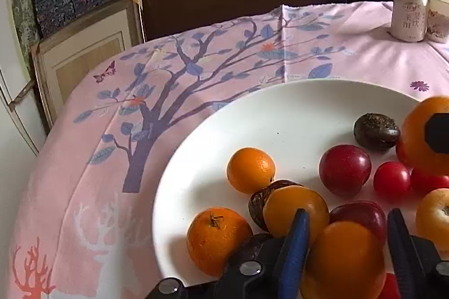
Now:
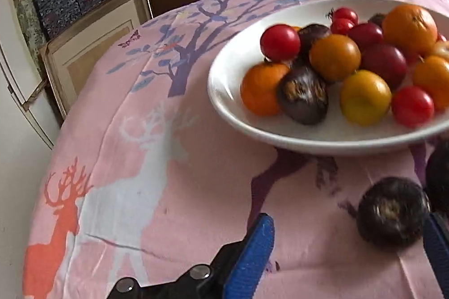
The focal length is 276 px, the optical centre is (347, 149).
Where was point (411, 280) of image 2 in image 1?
out of view
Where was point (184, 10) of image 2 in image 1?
[163, 46]
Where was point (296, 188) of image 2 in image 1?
out of view
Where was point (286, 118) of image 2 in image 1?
hidden
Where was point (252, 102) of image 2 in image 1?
[200, 265]
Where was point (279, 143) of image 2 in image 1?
out of view
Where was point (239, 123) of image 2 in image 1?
out of view
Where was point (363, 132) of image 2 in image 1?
out of view
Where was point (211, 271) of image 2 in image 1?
on the gripper
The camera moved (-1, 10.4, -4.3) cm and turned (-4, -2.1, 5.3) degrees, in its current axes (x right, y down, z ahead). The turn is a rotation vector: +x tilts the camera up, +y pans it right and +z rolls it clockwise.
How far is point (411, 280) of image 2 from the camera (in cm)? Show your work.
In image 1: out of view, so can't triangulate
Estimated depth: about 13.3 cm
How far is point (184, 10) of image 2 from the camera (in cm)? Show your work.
In image 1: (163, 46)
Lens distortion: too large to triangulate
Estimated depth: about 46.8 cm
